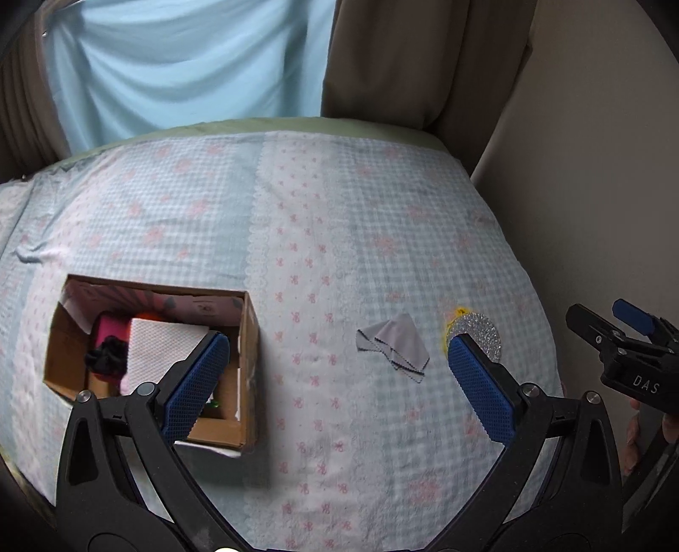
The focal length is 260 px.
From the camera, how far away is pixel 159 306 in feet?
0.919

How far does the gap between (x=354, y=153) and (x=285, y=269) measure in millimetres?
353

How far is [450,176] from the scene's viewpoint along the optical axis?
0.603 m

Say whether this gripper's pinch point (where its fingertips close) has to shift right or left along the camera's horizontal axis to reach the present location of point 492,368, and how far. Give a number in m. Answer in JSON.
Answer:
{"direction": "right", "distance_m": 0.056}

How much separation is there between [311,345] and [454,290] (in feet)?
0.834

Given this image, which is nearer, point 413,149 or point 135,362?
point 135,362

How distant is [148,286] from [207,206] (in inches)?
9.63

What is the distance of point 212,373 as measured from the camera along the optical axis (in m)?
0.094

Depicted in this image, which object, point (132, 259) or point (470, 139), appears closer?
point (132, 259)

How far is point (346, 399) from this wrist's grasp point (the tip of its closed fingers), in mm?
228

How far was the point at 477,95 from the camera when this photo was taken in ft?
2.007

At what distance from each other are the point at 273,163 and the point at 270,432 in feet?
1.684

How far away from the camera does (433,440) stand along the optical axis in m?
0.274

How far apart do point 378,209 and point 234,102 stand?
749 mm

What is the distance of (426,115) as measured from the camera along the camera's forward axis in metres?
0.705

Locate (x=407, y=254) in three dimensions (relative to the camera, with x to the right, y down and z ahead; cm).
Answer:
(11.6, -0.8, 44.7)

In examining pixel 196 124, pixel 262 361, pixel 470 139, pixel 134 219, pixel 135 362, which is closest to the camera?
pixel 135 362

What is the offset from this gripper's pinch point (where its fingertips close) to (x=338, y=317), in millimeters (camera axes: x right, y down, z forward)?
(-4, 49, 240)

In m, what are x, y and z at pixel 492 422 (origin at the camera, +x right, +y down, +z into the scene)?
(0.052, 0.056, 0.066)

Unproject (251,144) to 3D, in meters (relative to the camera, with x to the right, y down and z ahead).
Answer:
(-0.221, -0.283, 0.575)

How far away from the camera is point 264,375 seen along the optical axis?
309 mm

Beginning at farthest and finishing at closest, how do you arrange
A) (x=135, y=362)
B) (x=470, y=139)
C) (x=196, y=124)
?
(x=470, y=139) > (x=196, y=124) > (x=135, y=362)

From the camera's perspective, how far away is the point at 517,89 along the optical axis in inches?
21.04

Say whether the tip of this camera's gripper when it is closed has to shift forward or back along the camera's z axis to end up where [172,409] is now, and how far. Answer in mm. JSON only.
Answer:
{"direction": "back", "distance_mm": 69}

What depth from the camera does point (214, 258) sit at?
0.397 metres

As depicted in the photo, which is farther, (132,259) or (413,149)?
(413,149)

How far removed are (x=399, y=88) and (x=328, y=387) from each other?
2.485 ft
